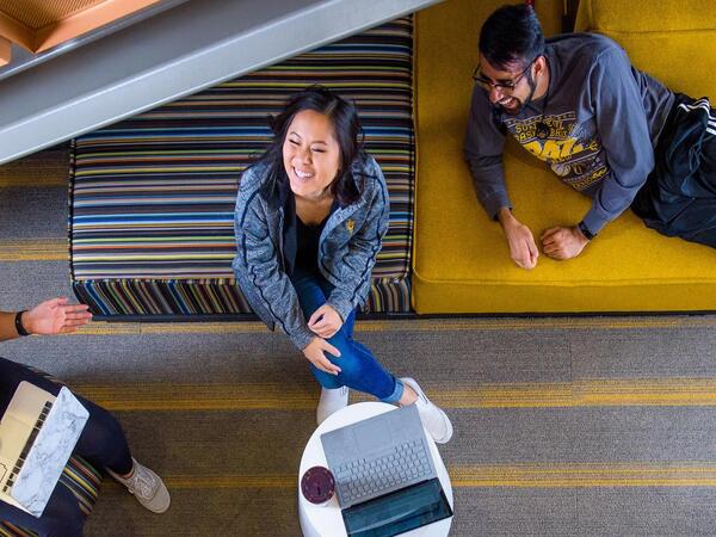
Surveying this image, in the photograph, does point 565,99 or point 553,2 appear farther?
point 553,2

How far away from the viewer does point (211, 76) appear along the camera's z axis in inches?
34.3

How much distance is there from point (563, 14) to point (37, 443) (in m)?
2.11

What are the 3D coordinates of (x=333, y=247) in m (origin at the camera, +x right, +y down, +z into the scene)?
(-0.07, -0.06, 2.03)

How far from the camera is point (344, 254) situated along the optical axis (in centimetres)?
205

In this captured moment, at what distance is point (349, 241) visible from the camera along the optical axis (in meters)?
2.05

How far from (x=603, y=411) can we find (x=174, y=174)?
165 cm

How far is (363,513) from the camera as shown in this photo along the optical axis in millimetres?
1964

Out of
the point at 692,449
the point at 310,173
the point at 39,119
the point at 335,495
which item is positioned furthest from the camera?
the point at 692,449

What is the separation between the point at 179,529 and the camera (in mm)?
2379

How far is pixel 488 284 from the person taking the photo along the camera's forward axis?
2.23m

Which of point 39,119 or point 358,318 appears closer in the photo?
point 39,119

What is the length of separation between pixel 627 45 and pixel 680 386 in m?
1.16

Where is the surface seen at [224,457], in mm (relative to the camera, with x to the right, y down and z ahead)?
(-460, 653, 2467)

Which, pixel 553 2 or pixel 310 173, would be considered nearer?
pixel 310 173

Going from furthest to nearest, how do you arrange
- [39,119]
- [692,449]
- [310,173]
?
[692,449], [310,173], [39,119]

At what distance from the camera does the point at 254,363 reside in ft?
8.43

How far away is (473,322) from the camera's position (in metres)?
2.58

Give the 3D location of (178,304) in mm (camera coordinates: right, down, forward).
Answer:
(-616, 125, 2451)

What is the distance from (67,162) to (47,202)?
6.9 inches

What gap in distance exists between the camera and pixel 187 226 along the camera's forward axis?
2273 millimetres

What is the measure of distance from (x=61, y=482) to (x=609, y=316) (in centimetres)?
189

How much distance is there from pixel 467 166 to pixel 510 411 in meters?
0.86
